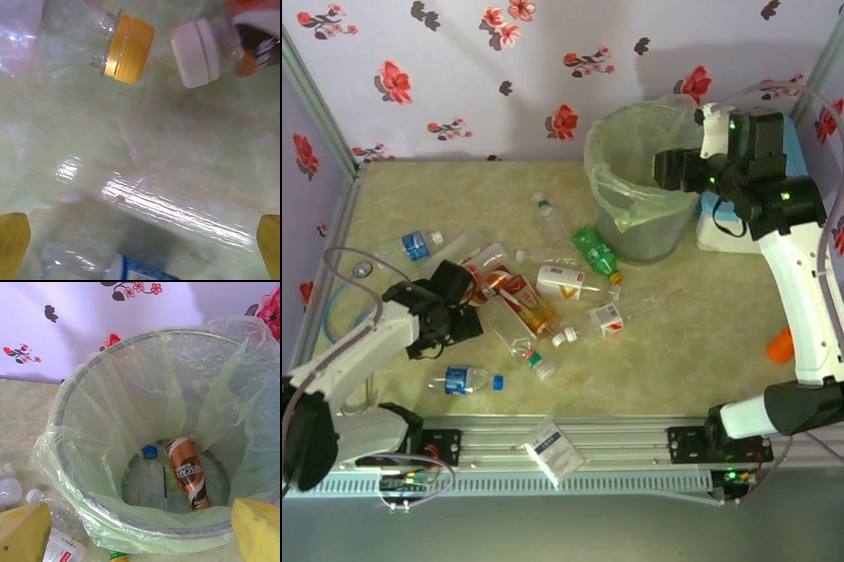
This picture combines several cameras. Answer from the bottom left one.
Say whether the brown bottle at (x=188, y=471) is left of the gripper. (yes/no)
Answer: No
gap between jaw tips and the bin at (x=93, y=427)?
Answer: Roughly 9.1in
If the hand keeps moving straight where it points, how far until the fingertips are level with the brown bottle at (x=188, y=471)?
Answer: Roughly 11.1in
